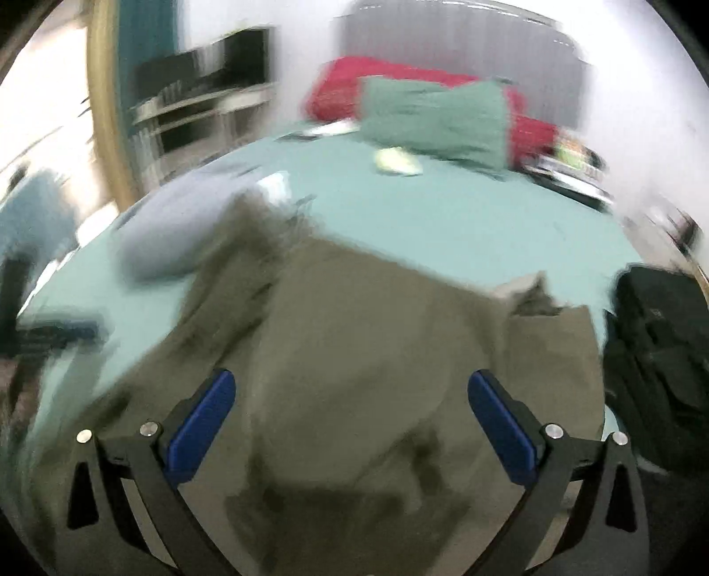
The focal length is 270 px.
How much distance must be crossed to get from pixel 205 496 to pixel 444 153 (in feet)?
3.067

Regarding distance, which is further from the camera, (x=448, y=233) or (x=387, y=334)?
(x=448, y=233)

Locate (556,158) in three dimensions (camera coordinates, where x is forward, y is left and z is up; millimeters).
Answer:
(736, -783, 525)

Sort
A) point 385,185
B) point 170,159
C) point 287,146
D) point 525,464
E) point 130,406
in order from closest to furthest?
point 525,464 < point 130,406 < point 385,185 < point 287,146 < point 170,159

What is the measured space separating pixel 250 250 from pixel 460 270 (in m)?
0.278

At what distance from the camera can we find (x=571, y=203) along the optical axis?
2.124 ft

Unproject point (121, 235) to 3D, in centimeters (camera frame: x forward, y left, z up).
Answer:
(28.0, 33.2, 8.5)

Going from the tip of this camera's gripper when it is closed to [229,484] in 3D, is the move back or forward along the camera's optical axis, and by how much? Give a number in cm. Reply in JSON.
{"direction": "forward", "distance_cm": 2.9}

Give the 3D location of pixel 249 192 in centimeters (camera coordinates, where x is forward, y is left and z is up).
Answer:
(31.9, 13.4, 13.2)

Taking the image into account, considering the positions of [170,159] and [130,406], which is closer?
[130,406]

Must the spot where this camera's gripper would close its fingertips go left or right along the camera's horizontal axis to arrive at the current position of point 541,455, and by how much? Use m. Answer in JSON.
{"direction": "right", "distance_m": 0.053}

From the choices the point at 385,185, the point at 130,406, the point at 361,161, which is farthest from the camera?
the point at 361,161

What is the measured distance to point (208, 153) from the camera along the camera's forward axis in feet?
4.808

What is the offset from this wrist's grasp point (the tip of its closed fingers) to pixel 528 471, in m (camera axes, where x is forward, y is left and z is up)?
(-0.076, -0.049, -0.014)

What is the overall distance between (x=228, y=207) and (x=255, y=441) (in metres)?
0.269

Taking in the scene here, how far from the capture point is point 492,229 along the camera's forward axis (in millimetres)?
455

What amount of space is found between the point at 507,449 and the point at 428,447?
0.112 meters

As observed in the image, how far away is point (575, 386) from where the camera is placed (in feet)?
0.601

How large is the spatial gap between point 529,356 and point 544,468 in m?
0.198

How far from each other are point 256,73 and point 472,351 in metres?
1.813

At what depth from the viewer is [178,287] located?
327mm

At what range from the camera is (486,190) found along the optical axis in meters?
0.602

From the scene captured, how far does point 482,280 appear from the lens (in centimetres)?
35.1

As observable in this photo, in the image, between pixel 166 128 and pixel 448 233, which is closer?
pixel 448 233

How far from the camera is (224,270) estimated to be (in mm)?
278

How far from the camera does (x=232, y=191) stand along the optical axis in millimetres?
317

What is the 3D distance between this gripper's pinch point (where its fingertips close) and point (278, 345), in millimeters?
91
